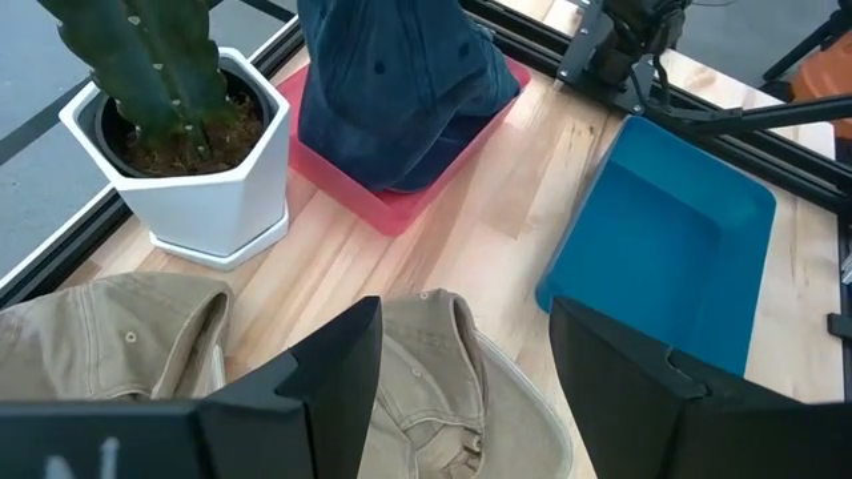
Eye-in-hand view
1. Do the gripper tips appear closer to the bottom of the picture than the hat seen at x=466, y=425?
no
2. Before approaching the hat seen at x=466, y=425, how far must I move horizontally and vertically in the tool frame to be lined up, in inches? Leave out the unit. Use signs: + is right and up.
(0.8, -8.1)
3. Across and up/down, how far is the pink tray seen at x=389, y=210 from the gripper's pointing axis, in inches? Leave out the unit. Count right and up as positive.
(-1.9, -2.0)
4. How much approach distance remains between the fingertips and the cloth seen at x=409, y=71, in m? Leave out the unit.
0.233
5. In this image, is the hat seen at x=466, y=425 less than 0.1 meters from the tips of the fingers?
no
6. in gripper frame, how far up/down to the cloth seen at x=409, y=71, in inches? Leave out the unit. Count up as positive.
2.6
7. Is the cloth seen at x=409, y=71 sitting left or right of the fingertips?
left
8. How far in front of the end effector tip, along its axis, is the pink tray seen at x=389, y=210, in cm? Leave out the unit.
28.2
